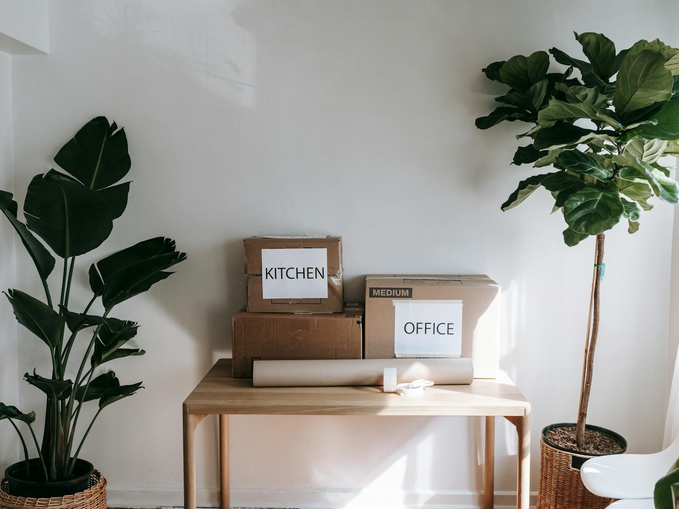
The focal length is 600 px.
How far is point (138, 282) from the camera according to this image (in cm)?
234

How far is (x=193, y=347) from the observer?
107 inches

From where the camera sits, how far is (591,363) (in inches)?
91.1

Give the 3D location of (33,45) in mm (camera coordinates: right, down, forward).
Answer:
(-1271, -871, 2519)

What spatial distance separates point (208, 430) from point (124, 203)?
3.57ft

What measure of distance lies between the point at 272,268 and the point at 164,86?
953 mm

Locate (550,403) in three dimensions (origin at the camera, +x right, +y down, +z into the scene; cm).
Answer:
(95, 67, 268)

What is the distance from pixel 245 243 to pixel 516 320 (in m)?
1.24

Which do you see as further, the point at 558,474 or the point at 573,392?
the point at 573,392

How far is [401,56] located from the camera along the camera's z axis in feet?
8.46

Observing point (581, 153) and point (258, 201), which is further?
point (258, 201)

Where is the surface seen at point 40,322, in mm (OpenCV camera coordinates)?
(-1081, 248, 2182)

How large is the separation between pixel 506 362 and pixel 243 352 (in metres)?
1.17

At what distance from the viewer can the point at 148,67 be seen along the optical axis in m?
2.62

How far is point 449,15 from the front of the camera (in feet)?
8.37

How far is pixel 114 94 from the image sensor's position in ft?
8.67

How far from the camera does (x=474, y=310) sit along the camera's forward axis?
2313 millimetres

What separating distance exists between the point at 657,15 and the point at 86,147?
2.46 m

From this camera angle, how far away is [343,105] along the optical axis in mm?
2605

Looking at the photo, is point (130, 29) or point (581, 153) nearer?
point (581, 153)

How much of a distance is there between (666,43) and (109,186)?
7.99 feet
